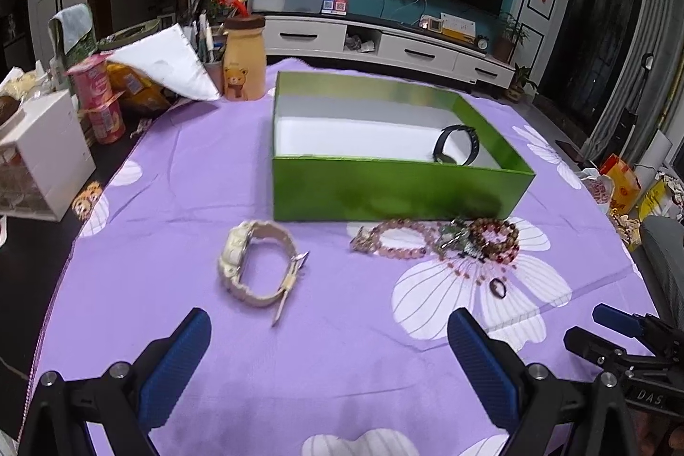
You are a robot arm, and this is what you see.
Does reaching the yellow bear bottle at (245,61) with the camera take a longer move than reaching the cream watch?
Yes
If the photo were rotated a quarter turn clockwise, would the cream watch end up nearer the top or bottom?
Top
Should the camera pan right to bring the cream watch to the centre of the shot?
No
